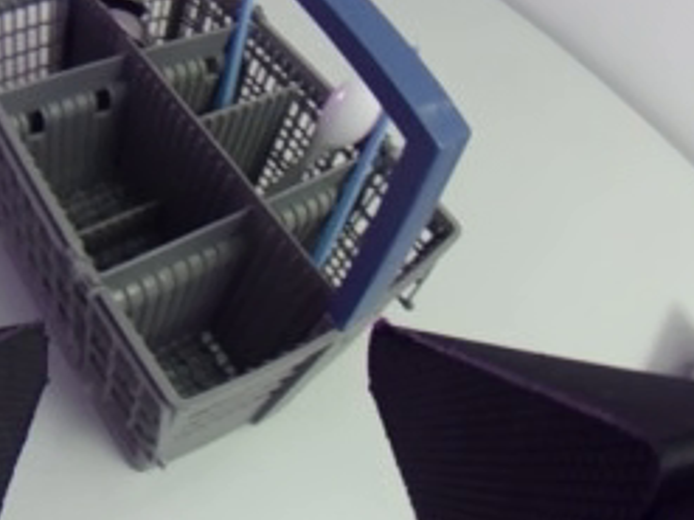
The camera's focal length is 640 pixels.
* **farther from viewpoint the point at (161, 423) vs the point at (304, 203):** point at (304, 203)
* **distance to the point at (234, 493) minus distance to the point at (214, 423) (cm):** 4.3
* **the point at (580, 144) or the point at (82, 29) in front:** point at (82, 29)
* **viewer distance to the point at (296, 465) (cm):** 31.8
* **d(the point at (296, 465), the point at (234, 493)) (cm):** 3.6
